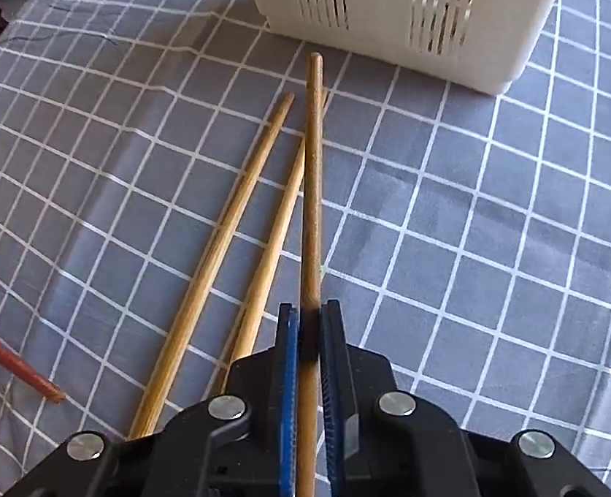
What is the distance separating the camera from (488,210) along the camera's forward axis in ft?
0.609

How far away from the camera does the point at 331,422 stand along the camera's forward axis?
0.082 meters

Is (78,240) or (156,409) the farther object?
(78,240)

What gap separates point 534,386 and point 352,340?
0.081 metres

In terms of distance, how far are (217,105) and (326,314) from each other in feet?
0.475

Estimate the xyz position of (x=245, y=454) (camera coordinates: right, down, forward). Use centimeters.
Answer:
(-1.1, 3.7, 7.5)

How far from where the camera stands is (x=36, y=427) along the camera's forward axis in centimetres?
19.0

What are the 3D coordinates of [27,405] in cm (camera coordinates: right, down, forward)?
(-14.5, 8.5, 19.3)

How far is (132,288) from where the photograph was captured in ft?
0.659

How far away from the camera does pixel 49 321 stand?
0.661ft

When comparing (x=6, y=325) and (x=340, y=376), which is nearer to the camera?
(x=340, y=376)

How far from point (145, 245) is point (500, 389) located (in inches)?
6.74

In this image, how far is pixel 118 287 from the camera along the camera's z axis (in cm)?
20.2

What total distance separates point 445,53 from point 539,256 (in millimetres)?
98

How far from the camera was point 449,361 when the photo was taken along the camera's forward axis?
6.85 inches

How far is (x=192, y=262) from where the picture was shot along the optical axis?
200mm

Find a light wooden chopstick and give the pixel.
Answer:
(311, 205)

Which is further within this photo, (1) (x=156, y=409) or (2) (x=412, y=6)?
(1) (x=156, y=409)
